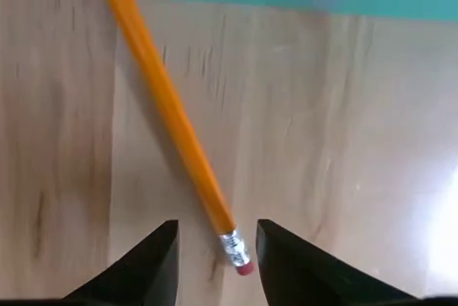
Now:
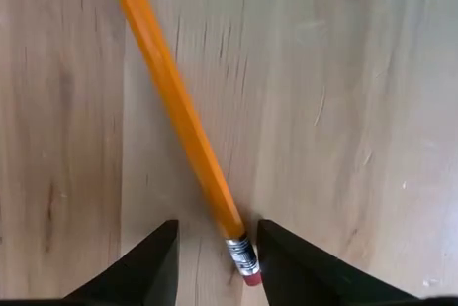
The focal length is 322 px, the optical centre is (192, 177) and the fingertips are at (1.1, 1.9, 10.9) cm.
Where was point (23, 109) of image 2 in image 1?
[13, 119]
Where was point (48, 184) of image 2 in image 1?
[39, 193]
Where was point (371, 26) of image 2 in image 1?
[329, 52]
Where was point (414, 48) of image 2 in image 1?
[364, 72]
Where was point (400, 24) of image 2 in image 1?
[352, 52]
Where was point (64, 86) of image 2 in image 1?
[55, 97]
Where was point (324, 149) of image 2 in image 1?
[293, 154]
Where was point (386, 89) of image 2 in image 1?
[342, 105]
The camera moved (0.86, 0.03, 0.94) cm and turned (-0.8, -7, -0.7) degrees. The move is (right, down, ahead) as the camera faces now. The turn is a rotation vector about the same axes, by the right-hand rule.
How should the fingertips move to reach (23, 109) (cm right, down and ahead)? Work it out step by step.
Match in image 1: (13, 119)
Lens distortion: small
Without the rotation = (13, 119) rotated by (0.8, 7, 0.7) degrees = (62, 116)
Parallax in x = 62 - 23 = 39 px
Pixels from centre = 62 - 192 = -130 px
Depth = (focal length · move right - pixels from centre · move ahead) / parallax = (322 · 0.86 - (-130) · 0.94) / 39 = (276.92 - (-122.2)) / 39 = 399.12 / 39 = 10.2 cm
Right of the camera = (x - centre x) · depth / focal length = (23 - 192) · 10.2 / 322 = -5.4 cm
Down from the camera = (y - centre y) · depth / focal length = (109 - 177) · 10.2 / 322 = -2.2 cm
Offset = (right, down, depth) - fingertips = (-5.4, -2.2, 10.2) - (1.1, 1.9, 10.9) = (-6.5, -4.1, -0.7) cm
Between the fingers? no
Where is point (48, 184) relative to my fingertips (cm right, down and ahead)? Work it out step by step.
Match in image 1: (39, 193)
Lens distortion: small
Without the rotation = (39, 193) rotated by (0.8, 7, 0.7) degrees = (85, 186)
Parallax in x = 85 - 48 = 37 px
Pixels from centre = 85 - 192 = -107 px
Depth = (focal length · move right - pixels from centre · move ahead) / parallax = (322 · 0.86 - (-107) · 0.94) / 37 = (276.92 - (-100.58)) / 37 = 377.5 / 37 = 10.2 cm
Right of the camera = (x - centre x) · depth / focal length = (48 - 192) · 10.2 / 322 = -4.6 cm
Down from the camera = (y - centre y) · depth / focal length = (184 - 177) · 10.2 / 322 = 0.2 cm
Offset = (right, down, depth) - fingertips = (-4.6, 0.2, 10.2) - (1.1, 1.9, 10.9) = (-5.7, -1.7, -0.7) cm
Between the fingers? no
